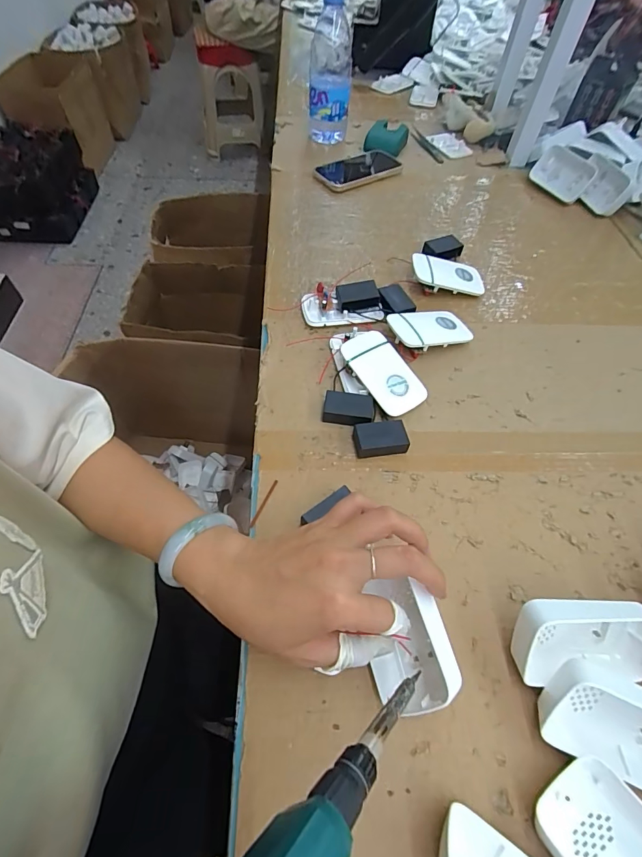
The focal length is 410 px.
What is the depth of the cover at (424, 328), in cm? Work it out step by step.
Endpoints: (392, 333), (467, 327)
True span ≈ 8.7 cm
Span in the image = √((467 − 392)² + (333 − 327)²) = 75 px
Distance from the camera = focal length × true span ÷ span in the image = 410 × 8.7 ÷ 75 = 47.6 cm
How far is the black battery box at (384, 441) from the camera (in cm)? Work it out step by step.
Endpoints: (352, 441), (407, 435)
True span ≈ 5.3 cm
Span in the image = √((407 − 352)² + (441 − 435)²) = 55 px
Distance from the camera = focal length × true span ÷ span in the image = 410 × 5.3 ÷ 55 = 39.5 cm
